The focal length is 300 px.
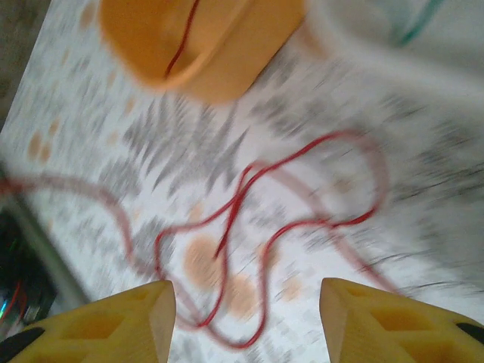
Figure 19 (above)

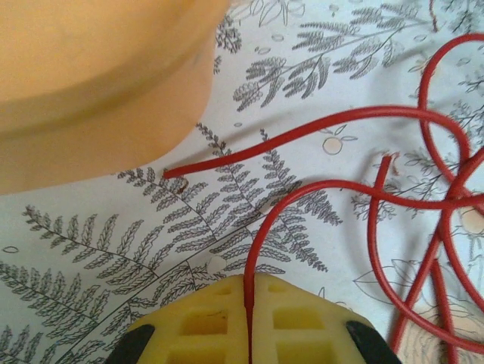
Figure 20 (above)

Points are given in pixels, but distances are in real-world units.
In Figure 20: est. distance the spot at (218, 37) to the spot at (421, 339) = 0.149 m
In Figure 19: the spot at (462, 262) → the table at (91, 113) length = 0.385 m
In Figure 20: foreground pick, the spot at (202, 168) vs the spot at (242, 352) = The spot at (242, 352)
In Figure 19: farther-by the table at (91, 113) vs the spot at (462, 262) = 0.212 m
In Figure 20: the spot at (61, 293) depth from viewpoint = 0.103 m
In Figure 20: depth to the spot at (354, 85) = 0.133 m
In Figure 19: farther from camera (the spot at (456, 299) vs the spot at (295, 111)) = The spot at (295, 111)
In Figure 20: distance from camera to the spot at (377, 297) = 0.108 m
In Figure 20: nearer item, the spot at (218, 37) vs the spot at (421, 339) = The spot at (421, 339)
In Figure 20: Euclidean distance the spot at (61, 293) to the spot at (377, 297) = 0.114 m
